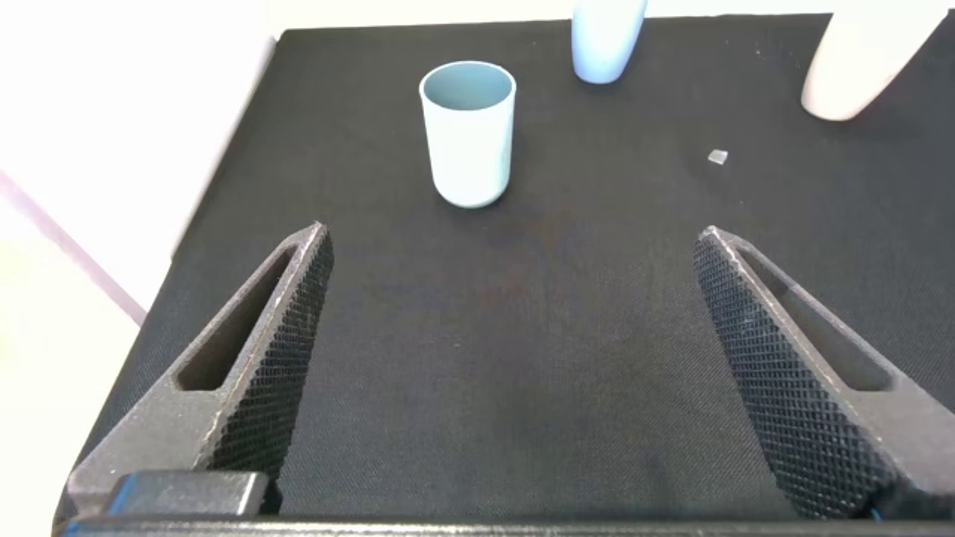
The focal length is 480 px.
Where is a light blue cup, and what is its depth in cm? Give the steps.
Location: (606, 42)
Edges: (572, 42), (636, 42)
Size in the image = 636 − 572 = 64 px
Actual size ≈ 6.6 cm
Distance from the camera = focal length × actual size / size in the image = 480 × 6.6 / 64 = 49.5 cm
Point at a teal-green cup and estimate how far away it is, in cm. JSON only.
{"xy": [469, 130], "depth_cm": 34.4}
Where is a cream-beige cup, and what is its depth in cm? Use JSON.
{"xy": [852, 63], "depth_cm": 43.0}
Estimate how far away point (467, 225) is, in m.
0.40
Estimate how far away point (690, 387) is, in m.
0.30
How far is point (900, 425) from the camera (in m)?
0.07
